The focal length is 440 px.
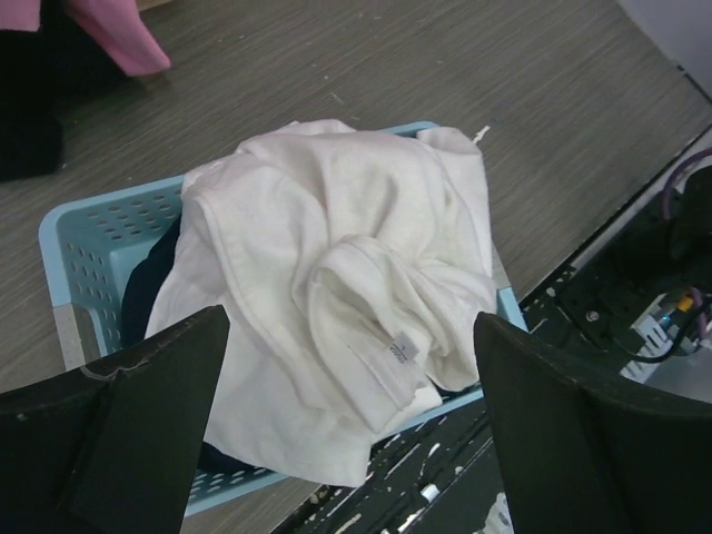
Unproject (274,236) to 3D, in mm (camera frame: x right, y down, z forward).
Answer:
(-42, -17, 223)

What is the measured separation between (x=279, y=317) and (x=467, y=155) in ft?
0.602

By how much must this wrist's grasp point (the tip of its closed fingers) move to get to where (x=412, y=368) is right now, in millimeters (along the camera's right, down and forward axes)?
(30, 32, 66)

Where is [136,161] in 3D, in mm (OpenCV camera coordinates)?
(-192, -94, 379)

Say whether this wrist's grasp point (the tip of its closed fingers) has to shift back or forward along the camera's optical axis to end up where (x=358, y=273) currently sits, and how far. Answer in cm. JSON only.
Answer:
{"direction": "forward", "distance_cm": 5.4}

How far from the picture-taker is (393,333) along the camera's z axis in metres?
0.215

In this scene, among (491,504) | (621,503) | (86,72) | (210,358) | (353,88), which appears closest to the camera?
(621,503)

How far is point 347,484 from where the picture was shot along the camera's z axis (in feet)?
0.753

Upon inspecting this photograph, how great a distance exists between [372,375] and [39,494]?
0.532 feet

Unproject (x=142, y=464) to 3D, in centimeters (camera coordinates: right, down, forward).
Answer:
(-4.5, 4.1, 9.1)

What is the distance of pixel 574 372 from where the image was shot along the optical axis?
9.1cm

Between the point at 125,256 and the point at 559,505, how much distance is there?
0.357 metres

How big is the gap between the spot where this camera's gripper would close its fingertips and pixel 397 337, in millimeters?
72

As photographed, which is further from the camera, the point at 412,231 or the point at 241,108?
the point at 241,108

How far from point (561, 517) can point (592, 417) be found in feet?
0.088

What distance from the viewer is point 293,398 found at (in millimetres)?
230

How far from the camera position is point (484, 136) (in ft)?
1.470

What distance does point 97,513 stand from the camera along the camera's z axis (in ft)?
0.253

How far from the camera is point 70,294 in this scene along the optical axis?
0.886ft

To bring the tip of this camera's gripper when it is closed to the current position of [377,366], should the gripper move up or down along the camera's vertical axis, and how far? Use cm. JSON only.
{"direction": "down", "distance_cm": 3.1}

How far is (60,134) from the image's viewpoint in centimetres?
36.9

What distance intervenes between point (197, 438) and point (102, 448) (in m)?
0.049

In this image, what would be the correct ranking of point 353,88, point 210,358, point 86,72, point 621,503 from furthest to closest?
1. point 353,88
2. point 86,72
3. point 210,358
4. point 621,503

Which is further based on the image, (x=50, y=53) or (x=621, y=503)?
(x=50, y=53)

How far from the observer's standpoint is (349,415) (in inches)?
9.06

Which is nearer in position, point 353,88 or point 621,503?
point 621,503

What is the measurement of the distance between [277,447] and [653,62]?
596 millimetres
